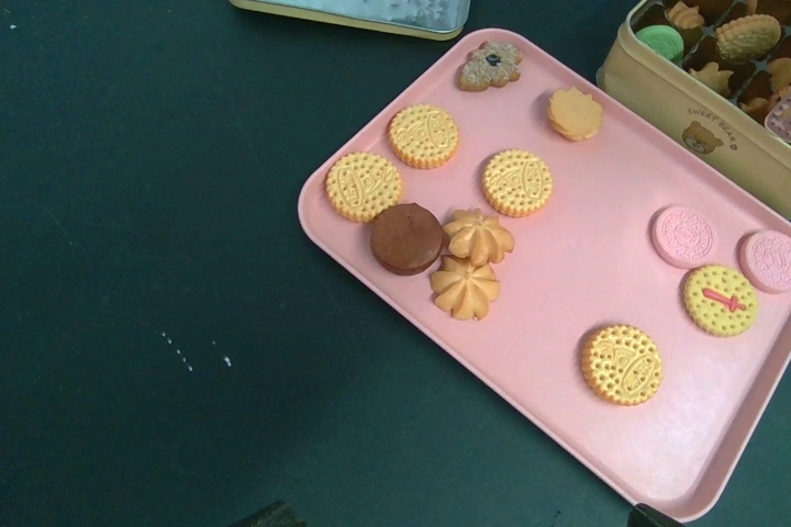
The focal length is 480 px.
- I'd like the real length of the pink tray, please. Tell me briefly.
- It comes to about 306 millimetres.
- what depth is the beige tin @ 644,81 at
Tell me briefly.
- Close to 330 millimetres.
